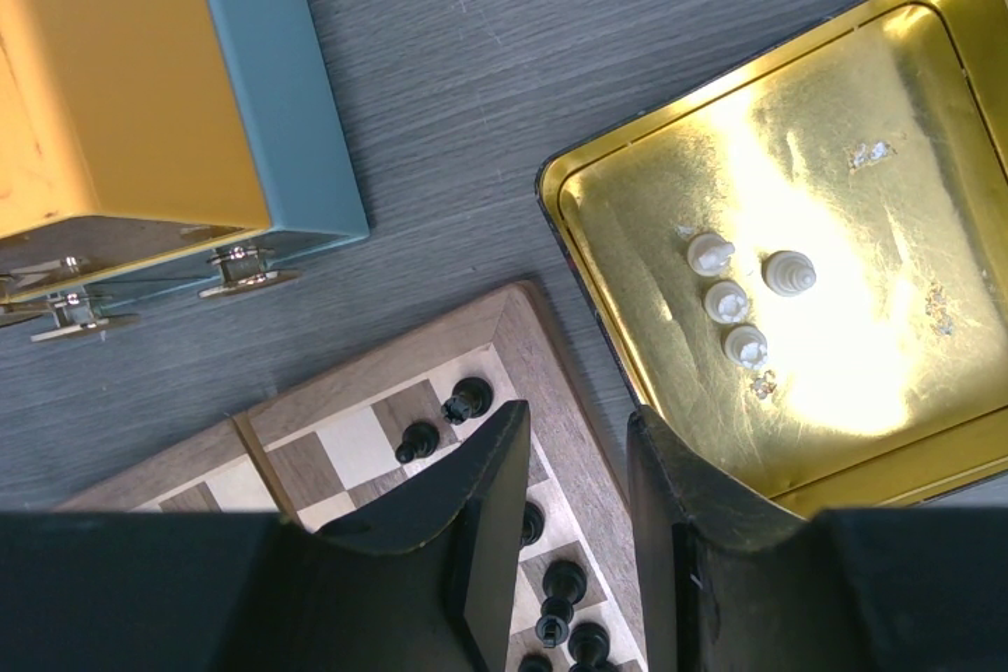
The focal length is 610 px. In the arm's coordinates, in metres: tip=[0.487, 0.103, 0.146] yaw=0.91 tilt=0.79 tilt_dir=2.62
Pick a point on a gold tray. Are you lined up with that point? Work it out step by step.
Gold tray: at (966, 357)
Spot straight below the gripper: (615, 357)
Offset right in the picture ≈ 0.149 m
Offset up in the picture ≈ 0.002 m
Picture right, in the arm's axes = (cos(yaw), sin(yaw)) = (cos(0.91), sin(0.91)) = (0.614, 0.790)
Picture up, in the arm's axes = (-sin(yaw), cos(yaw)) = (-0.790, 0.614)
Move = offset right × picture right + offset up × picture up = 0.149 × (0.614, 0.790) + 0.002 × (-0.790, 0.614) = (0.090, 0.119) m
Goal = tip + move = (0.487, 0.103) + (0.090, 0.119) = (0.577, 0.222) m
Length of the move = √(0.090² + 0.119²) = 0.149 m
Lined up (within 0.02 m)? 0.149 ≥ 0.02, so no
